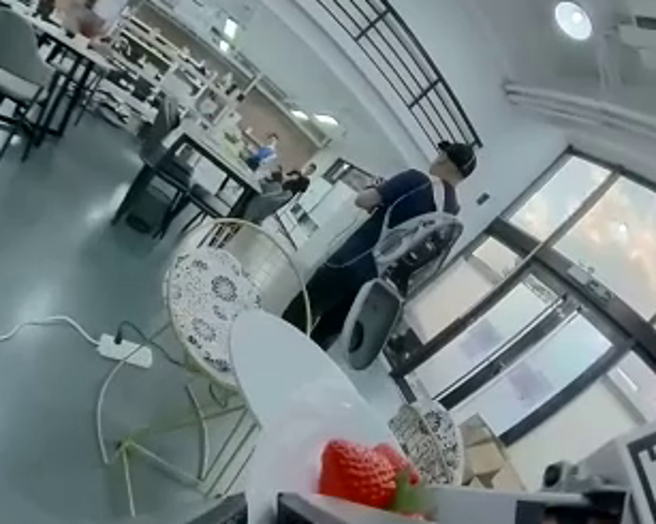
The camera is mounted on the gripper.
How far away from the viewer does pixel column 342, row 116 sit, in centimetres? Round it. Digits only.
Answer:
515
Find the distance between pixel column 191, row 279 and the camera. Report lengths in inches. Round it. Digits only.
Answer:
33
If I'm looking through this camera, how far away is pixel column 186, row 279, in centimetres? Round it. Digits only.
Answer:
82
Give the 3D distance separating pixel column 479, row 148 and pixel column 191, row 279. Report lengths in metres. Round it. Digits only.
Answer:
6.04
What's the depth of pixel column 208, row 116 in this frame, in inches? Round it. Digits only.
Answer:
169
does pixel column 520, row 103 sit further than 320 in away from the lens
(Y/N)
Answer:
N
